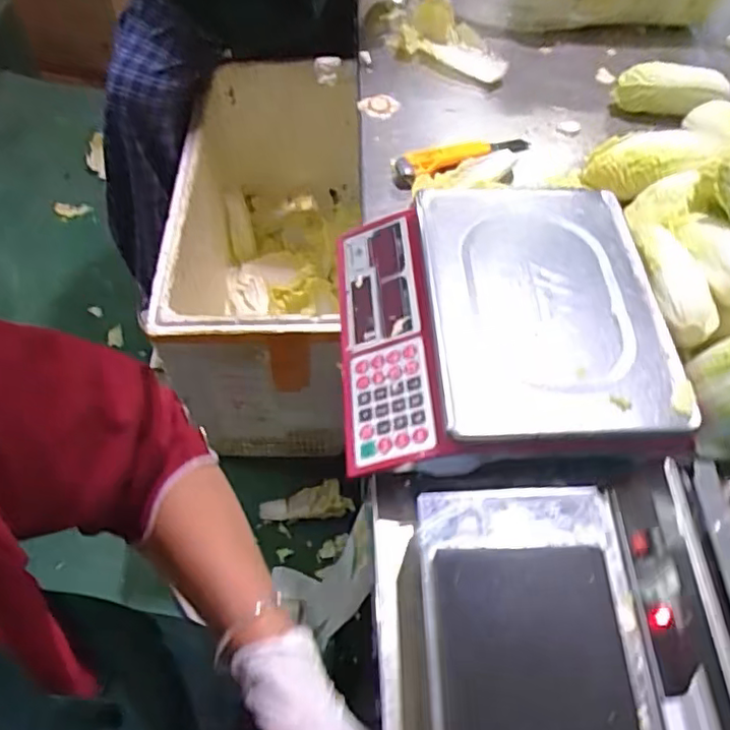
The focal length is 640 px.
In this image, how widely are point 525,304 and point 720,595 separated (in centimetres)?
28.5

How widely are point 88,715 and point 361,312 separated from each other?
466mm

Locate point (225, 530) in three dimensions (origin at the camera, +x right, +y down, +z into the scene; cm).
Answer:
(-8.8, 10.4, 40.1)

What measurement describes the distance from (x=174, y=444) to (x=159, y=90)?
853 mm

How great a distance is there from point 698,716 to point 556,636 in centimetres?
9.5

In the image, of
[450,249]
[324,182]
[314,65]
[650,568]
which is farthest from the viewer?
[324,182]

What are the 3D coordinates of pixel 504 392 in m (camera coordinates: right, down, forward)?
(0.120, 0.024, 0.550)

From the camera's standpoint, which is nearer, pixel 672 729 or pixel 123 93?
pixel 672 729

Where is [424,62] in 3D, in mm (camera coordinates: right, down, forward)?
(94, -479, 1010)

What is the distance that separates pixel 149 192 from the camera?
1123 mm

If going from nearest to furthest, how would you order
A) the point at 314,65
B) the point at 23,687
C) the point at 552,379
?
the point at 23,687 < the point at 552,379 < the point at 314,65

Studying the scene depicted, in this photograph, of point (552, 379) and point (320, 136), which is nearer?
point (552, 379)

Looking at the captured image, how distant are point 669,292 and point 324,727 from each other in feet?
1.742

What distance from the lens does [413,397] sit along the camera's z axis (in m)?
0.594

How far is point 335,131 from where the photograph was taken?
1.353 m

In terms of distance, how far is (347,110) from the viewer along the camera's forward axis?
4.314 ft

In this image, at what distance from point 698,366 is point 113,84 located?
0.942 metres

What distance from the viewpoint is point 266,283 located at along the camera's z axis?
4.378ft

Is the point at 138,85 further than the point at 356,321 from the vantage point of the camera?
Yes

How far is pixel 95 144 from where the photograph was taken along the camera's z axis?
80.97 inches

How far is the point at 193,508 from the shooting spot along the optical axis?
39.6cm

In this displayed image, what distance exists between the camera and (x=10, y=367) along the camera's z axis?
0.294m

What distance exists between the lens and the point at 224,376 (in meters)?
1.001
